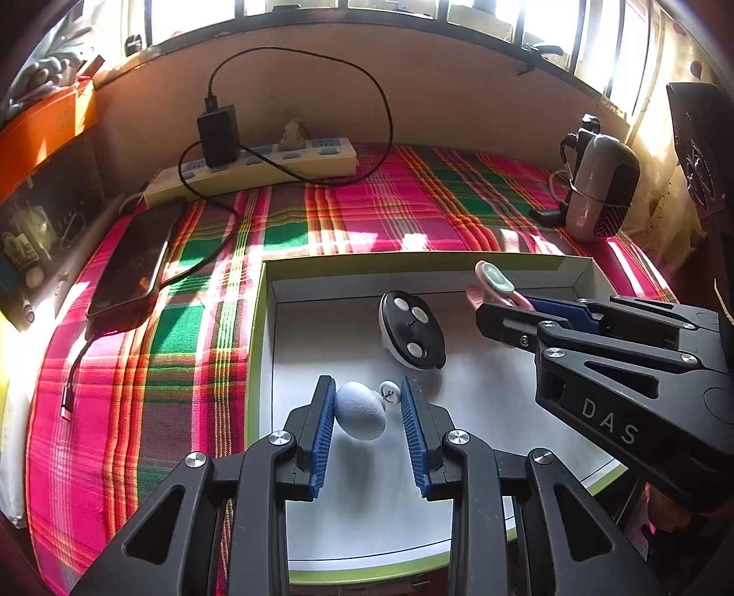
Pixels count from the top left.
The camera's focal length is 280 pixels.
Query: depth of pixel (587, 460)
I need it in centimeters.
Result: It's roughly 11.1 cm from the lens.
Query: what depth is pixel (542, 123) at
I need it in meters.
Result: About 0.354 m from the camera.
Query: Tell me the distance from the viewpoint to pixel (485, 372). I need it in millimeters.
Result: It's roughly 147 mm from the lens.
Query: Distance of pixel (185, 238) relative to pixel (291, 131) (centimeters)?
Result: It comes to 17.4 cm.
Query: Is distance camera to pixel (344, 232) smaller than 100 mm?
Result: nope
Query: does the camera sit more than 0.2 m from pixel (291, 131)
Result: yep
